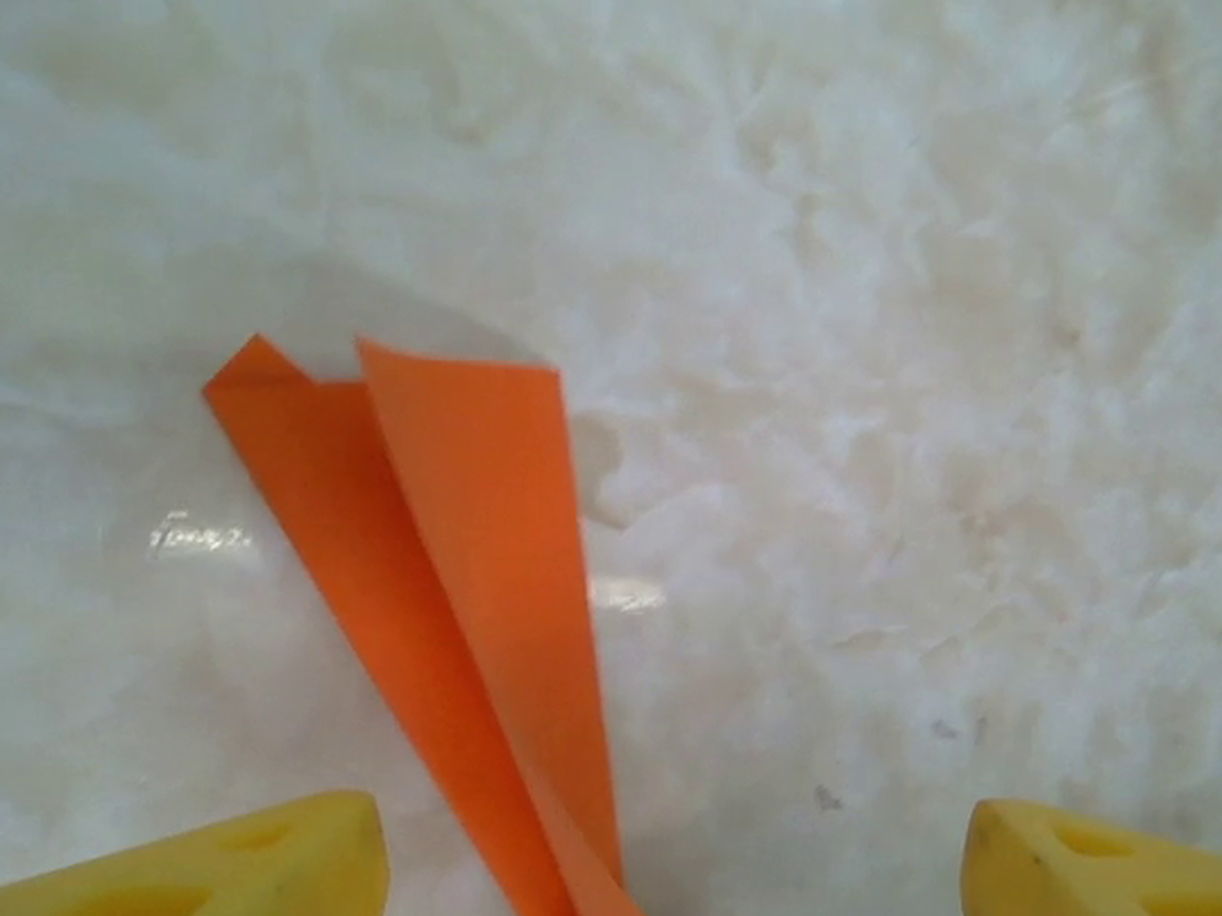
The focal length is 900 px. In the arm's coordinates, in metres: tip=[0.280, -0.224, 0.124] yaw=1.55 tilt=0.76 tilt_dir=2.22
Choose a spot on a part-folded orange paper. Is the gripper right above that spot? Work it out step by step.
Part-folded orange paper: at (416, 481)
Spot straight below the gripper: (348, 672)
Offset right in the picture ≈ 0.010 m
Offset up in the picture ≈ 0.039 m
Picture right, in the arm's axes = (cos(yaw), sin(yaw)) = (cos(1.55), sin(1.55)) = (0.021, 1.000)
Picture up, in the arm's axes = (-sin(yaw), cos(yaw)) = (-1.000, 0.021)
Move = offset right · picture right + offset up · picture up = 0.010 · (0.021, 1.000) + 0.039 · (-1.000, 0.021) = (-0.039, 0.011) m
Goal = tip + move = (0.280, -0.224) + (-0.039, 0.011) = (0.241, -0.213) m
Distance to move = √((-0.039)² + 0.011²) = 0.041 m
Lined up (within 0.02 m)? 0.041 ≥ 0.02, so no
